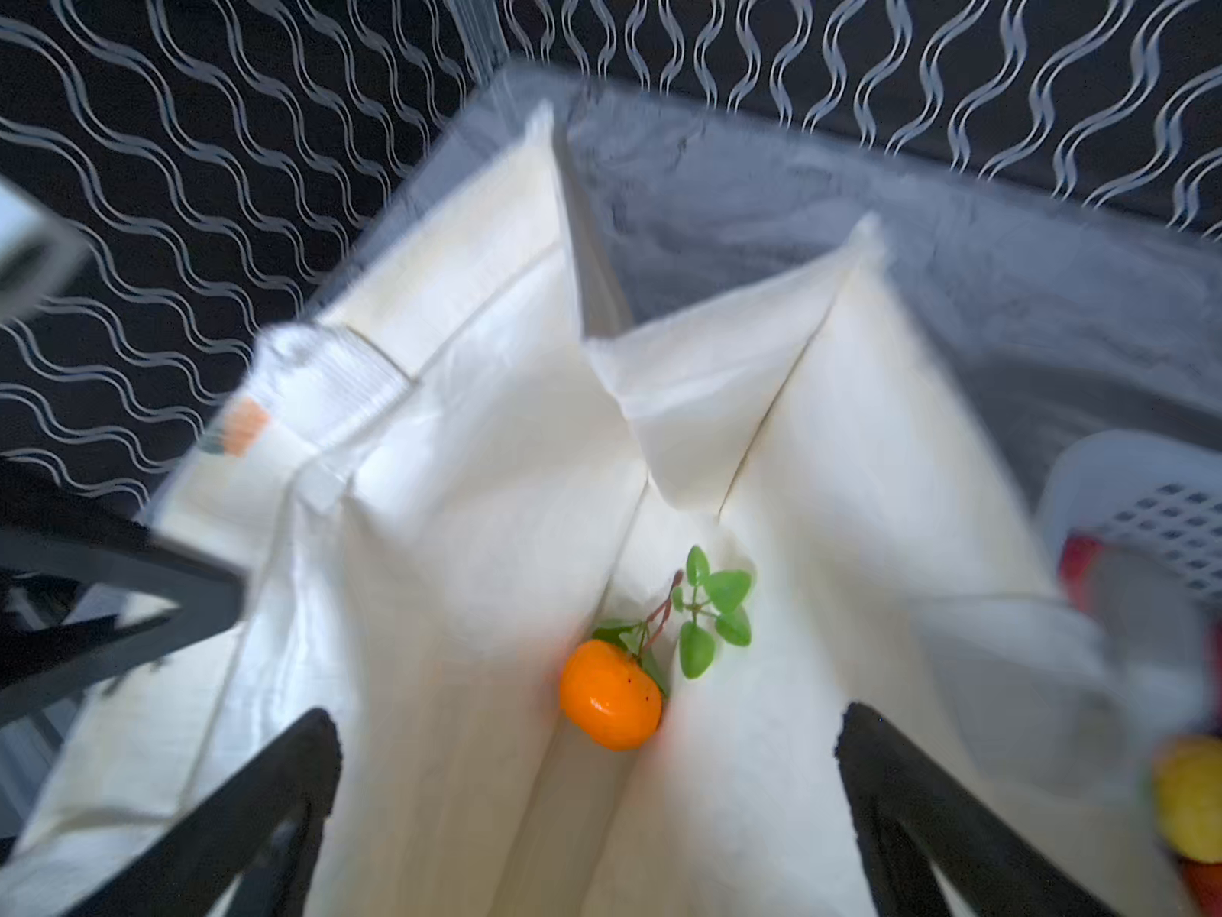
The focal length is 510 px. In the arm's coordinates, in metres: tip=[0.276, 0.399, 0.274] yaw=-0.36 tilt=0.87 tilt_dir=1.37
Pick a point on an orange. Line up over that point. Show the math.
Orange: at (607, 692)
Going straight down, the gripper lands at: (653, 690)
Gap right in the image ≈ -0.025 m
Gap up in the image ≈ -0.001 m
Image right, in the arm's axes = (cos(yaw), sin(yaw)) = (cos(-0.36), sin(-0.36)) = (0.936, -0.352)
Image up, in the arm's axes = (-sin(yaw), cos(yaw)) = (0.352, 0.936)
Move = gap right · image right + gap up · image up = -0.025 · (0.936, -0.352) + (-0.001) · (0.352, 0.936) = (-0.024, 0.008) m
Target = tip + move = (0.276, 0.399) + (-0.024, 0.008) = (0.252, 0.407) m
Length of the move = √((-0.024)² + 0.008²) = 0.025 m
Already lined up (within 0.02 m)? 0.025 ≥ 0.02, so no
